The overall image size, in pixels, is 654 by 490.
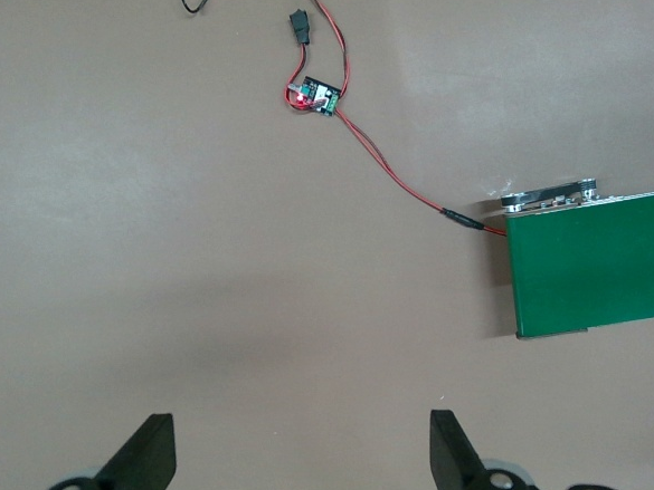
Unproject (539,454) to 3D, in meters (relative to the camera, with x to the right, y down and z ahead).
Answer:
(0.311, 0.308, 0.616)

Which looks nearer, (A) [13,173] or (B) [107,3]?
(B) [107,3]

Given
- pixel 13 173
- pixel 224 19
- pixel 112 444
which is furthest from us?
pixel 112 444

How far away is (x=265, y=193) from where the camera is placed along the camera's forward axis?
582 mm

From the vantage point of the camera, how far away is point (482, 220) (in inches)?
22.51

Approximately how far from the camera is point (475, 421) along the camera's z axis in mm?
614

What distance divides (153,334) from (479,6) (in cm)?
61.3

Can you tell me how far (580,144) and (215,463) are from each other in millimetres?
683

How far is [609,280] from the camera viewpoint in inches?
19.80

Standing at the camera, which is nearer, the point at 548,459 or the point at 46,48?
the point at 46,48

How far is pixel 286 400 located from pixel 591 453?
0.452 metres

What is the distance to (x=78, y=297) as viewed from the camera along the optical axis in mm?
619

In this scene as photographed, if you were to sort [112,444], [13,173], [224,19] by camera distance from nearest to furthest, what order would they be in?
[224,19] < [13,173] < [112,444]

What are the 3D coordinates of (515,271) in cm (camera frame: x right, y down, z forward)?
(22.6, 3.2, 51.4)

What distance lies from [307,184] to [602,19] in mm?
413

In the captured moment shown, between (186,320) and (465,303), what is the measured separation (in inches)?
15.45

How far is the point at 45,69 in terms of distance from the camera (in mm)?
572

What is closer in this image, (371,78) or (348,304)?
(371,78)

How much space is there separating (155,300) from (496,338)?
1.580 ft

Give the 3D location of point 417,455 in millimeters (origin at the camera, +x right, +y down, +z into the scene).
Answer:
(134, 312, 626)

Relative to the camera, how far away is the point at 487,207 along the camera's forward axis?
0.569m

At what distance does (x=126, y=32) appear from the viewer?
0.560 metres

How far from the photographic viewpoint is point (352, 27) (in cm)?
54.5
